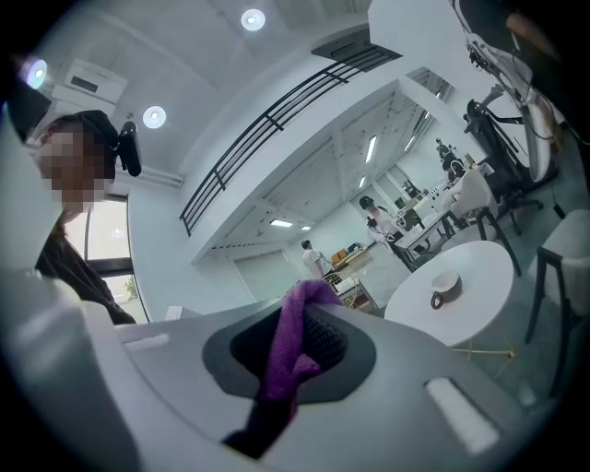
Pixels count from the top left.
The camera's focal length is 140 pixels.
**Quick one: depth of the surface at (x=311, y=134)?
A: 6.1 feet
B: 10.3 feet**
A: 6.1 feet

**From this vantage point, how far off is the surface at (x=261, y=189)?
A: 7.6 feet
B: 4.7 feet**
A: 7.6 feet

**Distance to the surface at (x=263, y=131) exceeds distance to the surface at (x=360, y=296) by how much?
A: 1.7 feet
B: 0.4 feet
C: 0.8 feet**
A: 1.7 feet

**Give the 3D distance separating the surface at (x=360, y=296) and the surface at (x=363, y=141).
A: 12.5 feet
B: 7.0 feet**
A: 12.5 feet

